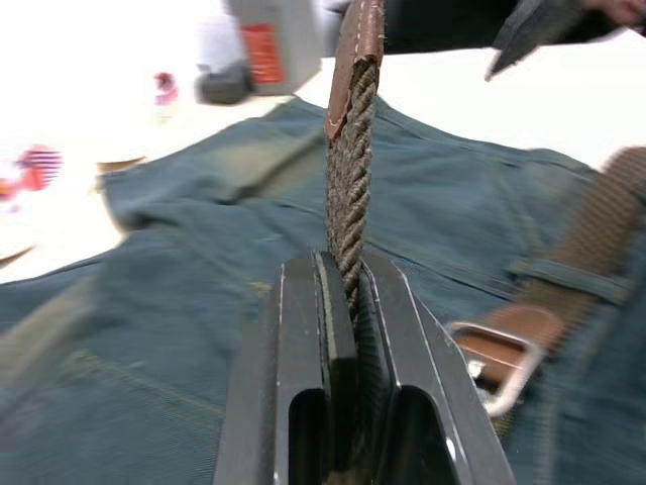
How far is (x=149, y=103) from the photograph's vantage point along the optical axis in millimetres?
546

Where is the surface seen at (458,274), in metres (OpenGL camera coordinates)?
(0.084, -0.020, -0.240)

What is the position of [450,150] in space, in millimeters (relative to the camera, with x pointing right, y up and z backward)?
(117, 81, -356)

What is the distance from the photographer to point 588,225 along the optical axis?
21.3 cm

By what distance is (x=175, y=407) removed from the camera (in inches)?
8.17

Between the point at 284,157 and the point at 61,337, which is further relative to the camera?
the point at 284,157

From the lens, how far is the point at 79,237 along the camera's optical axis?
0.390 metres

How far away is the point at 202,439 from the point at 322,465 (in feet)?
0.513

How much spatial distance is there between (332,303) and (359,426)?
0.021 meters

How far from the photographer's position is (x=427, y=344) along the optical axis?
0.205 feet

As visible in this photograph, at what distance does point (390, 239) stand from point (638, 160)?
5.98 inches

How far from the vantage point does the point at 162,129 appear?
0.519 metres

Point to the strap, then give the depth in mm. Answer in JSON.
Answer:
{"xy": [349, 172], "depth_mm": 83}

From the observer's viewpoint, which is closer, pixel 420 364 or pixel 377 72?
pixel 420 364

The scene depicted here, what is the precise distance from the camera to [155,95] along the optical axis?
0.548 metres

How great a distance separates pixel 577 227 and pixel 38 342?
32.3 centimetres

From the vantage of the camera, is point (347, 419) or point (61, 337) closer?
point (347, 419)

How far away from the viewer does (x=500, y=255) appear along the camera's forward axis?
0.242m
